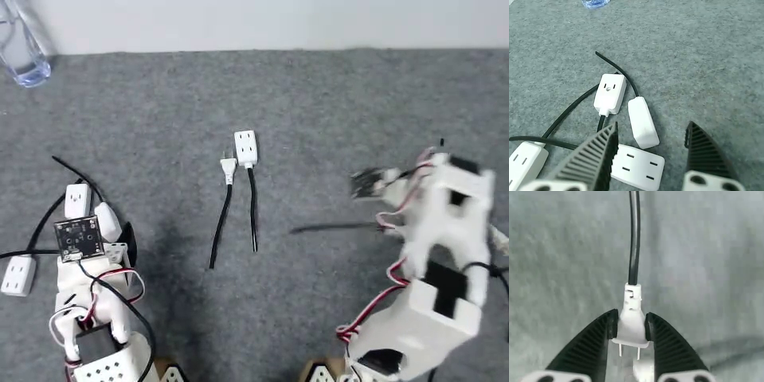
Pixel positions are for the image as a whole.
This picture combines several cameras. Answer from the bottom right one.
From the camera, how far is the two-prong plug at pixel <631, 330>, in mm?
Depth: 117 mm.
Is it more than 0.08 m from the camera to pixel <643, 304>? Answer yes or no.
Yes.
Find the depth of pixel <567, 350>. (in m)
Somewhere near 0.088 m.
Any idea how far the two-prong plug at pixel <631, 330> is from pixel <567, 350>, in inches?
About 1.6 in, straight-line.
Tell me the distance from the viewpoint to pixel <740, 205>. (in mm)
I'd say 117 mm.
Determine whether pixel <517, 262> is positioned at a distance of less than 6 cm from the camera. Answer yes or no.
No.
